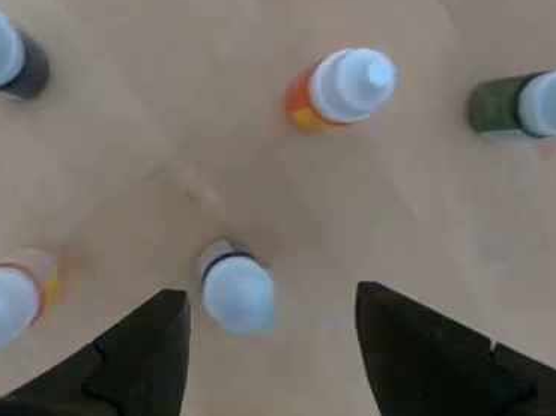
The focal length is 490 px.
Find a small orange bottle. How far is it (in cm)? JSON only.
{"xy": [337, 93], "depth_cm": 11.1}
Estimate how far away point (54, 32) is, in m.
0.14
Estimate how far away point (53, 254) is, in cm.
14.3
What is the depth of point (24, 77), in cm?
11.9
